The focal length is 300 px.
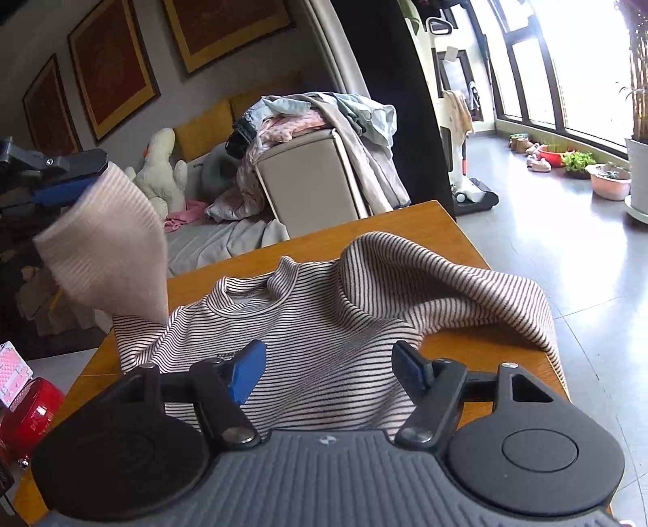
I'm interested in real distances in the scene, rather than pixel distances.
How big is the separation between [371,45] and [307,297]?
115.8 centimetres

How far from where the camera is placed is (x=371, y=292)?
0.835 ft

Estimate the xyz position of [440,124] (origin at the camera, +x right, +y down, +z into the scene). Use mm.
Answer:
(591, -781, 1357)

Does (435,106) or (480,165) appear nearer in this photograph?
(435,106)

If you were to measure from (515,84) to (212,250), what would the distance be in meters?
3.338

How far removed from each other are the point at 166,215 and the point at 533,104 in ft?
10.868

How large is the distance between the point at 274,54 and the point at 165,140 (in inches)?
29.85

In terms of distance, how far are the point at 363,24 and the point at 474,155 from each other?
6.501 ft

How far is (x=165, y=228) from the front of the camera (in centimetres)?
132.4

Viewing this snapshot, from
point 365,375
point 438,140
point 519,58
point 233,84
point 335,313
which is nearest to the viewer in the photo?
point 365,375

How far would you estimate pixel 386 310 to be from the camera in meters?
0.244

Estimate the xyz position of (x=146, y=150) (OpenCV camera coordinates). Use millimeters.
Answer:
(-1056, -724, 1433)

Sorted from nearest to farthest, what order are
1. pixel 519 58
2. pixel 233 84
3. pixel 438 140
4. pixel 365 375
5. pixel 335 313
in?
pixel 365 375 < pixel 335 313 < pixel 438 140 < pixel 233 84 < pixel 519 58

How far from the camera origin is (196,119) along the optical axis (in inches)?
55.80

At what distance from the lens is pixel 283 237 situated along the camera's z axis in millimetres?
862

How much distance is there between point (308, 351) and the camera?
24.6 cm

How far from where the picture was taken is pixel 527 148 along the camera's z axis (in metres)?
2.126

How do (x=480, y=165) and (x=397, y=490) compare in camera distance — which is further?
(x=480, y=165)

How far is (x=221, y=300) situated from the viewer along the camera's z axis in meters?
0.333

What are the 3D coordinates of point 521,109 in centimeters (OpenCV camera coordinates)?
(207.9, -175.9, 237.6)

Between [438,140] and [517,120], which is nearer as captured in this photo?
[438,140]

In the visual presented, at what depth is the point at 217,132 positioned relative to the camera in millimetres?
1427
